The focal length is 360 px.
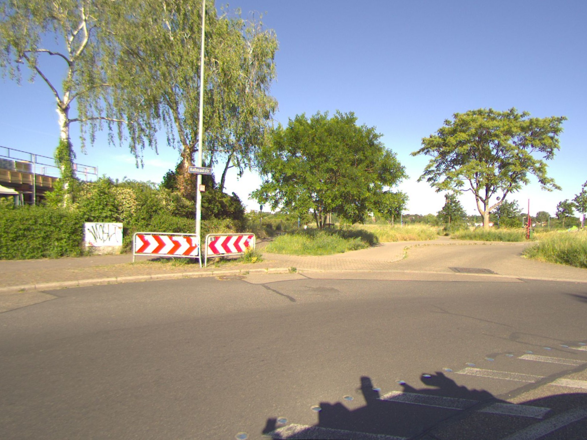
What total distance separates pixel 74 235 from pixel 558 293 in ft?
45.5

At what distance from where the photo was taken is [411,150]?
118 feet

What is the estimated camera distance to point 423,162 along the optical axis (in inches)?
1334

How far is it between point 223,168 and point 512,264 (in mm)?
18463

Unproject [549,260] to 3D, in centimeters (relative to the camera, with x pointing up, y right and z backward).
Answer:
(-169, 1104, -1505)

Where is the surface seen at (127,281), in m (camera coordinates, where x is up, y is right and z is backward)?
(-1.30, -3.62, -8.08)

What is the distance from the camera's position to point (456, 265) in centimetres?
1184

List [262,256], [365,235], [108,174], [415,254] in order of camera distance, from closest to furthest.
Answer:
[262,256] → [108,174] → [415,254] → [365,235]

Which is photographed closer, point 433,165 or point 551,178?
point 551,178

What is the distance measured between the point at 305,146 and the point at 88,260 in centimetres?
950

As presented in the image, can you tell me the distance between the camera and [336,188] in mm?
15593

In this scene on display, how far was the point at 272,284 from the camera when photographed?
8067mm

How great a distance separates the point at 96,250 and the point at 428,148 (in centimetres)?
3196

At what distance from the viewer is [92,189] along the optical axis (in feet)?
43.9

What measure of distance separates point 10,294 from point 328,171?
1502 centimetres

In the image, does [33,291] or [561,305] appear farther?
[33,291]

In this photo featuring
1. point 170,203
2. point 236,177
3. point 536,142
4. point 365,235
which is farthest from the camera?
point 536,142

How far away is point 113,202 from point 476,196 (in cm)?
3275

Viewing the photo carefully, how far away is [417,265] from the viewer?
12.0 m

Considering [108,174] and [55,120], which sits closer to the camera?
[55,120]

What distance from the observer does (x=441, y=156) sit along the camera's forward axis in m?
37.0

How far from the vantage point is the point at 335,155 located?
14969 millimetres

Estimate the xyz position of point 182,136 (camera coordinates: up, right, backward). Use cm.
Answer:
(383, -528, -1761)
